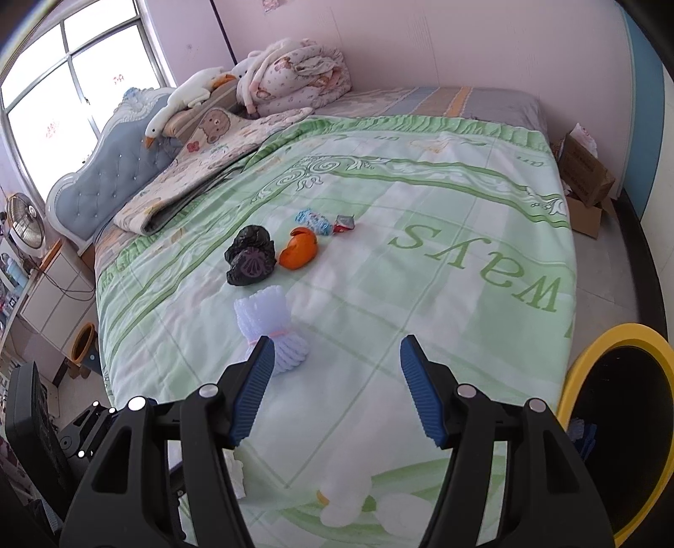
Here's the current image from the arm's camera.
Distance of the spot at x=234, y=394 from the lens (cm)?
About 7 centimeters
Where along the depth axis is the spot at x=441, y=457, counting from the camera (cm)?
About 15 centimeters
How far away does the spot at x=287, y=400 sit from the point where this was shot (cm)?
About 21 centimeters
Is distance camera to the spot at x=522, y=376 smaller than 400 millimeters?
Yes
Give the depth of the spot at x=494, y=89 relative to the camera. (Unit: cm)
About 92 centimeters
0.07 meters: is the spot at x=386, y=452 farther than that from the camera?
Yes
